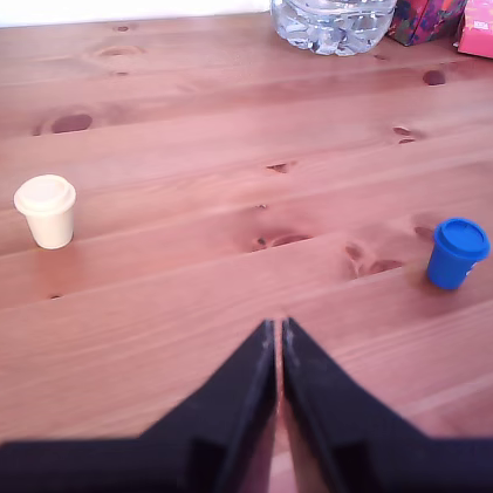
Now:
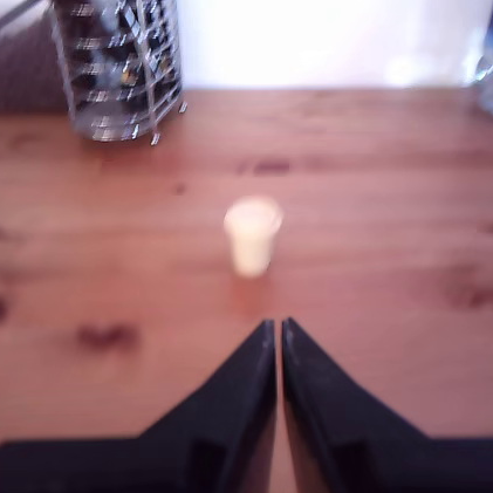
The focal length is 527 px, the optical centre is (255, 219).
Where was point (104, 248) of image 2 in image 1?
out of view
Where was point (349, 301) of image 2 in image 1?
[151, 261]
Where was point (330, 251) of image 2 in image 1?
[134, 211]
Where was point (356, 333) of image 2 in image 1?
[157, 292]
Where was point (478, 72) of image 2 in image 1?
out of view
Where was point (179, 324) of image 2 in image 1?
out of view
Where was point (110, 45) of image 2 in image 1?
out of view
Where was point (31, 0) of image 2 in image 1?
out of view
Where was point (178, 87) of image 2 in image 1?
out of view
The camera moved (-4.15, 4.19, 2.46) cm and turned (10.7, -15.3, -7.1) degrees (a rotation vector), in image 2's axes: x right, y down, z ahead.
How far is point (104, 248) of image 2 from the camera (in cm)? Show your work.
Match in image 1: out of view, so can't triangulate
Depth ≈ 37.4 cm
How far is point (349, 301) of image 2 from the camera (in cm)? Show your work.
Match in image 1: (151, 261)
Lens distortion: small
Corrected for the turn = (151, 261) rotated by (-10.7, 15.3, 7.1) degrees = (281, 357)
Disparity in x = 281 - 349 = -68 px
Pixels from centre = 281 - 255 = 26 px
Depth = (focal length · move right - pixels from centre · move ahead) / disparity = (527 · (-4.15) - 26 · 2.46) / (-68) = (-2187.05 - 63.96) / (-68) = -2251.01 / (-68) = 33.1 cm
